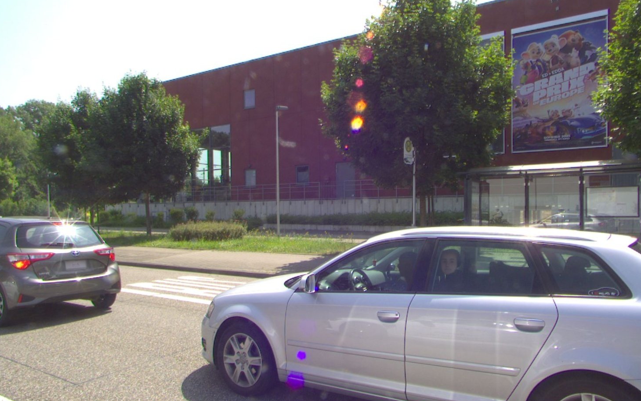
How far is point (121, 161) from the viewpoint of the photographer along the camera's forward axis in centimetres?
2106

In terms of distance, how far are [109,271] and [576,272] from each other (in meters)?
6.55

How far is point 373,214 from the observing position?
25007 mm

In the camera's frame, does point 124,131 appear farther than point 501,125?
Yes

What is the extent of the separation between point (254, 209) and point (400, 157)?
18.9 m

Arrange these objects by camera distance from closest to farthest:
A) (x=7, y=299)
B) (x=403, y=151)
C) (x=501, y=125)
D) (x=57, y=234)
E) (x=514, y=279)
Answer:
(x=514, y=279) → (x=7, y=299) → (x=57, y=234) → (x=501, y=125) → (x=403, y=151)

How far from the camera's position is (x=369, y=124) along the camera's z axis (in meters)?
12.3

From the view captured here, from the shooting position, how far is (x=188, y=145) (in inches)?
874

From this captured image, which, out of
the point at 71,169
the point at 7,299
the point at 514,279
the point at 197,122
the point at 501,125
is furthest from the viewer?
the point at 197,122

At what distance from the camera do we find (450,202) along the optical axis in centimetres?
2326

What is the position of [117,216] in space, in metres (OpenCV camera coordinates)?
(-16.56, 1.27, 35.55)

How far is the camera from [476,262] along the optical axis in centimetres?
407

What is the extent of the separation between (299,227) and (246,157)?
9.09 metres

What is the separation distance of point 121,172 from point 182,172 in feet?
9.38

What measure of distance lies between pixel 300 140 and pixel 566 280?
93.4ft

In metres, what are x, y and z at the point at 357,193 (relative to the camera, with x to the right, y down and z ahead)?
(2.46, -0.46, 28.19)

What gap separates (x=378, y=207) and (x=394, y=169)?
12704 mm

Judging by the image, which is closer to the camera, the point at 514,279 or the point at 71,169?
the point at 514,279

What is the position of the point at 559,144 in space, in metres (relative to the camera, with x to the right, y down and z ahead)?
(12.23, -2.75, 21.94)

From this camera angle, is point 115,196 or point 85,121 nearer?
point 115,196

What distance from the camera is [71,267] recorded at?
6496 mm

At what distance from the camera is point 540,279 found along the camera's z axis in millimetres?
3189

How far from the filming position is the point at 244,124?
110 ft
